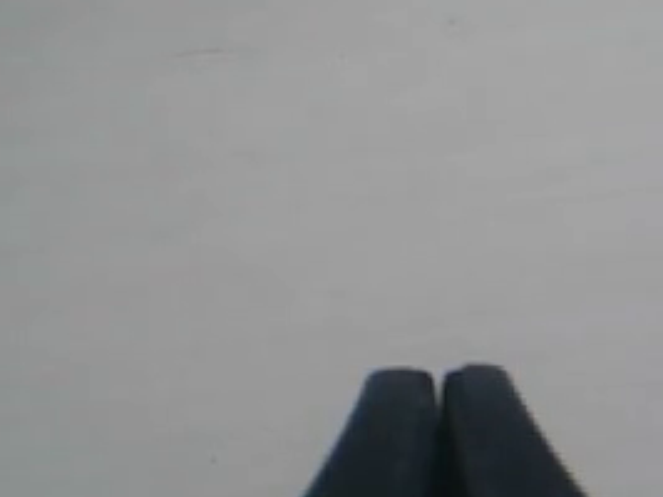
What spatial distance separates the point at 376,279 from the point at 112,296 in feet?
0.29

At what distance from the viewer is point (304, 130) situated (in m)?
0.49

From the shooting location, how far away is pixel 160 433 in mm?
371

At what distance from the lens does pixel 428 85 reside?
0.50m

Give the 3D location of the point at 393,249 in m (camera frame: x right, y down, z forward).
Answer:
(0.021, 0.000, 0.422)

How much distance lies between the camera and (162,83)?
0.54 meters

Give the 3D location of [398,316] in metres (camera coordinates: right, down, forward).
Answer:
(0.022, 0.022, 0.395)

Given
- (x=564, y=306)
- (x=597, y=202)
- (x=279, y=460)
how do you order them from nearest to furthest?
(x=279, y=460) < (x=564, y=306) < (x=597, y=202)

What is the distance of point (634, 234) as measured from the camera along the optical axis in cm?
40.9

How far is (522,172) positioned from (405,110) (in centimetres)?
6.8

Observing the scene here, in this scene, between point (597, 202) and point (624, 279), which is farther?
point (597, 202)

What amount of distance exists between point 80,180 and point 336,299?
0.13 metres

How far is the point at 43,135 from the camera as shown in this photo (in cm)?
51.7

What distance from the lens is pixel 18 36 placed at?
59.3cm

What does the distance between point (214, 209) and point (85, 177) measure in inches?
2.46

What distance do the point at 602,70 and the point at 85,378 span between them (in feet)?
0.79

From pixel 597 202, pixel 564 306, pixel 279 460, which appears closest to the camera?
pixel 279 460

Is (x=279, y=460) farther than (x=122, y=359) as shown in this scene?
No

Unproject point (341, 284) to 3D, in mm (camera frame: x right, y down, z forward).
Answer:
(3, 12, 412)

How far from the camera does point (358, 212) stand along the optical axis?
44.1 cm

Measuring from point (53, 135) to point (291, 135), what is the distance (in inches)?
4.02

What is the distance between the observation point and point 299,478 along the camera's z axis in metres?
0.35
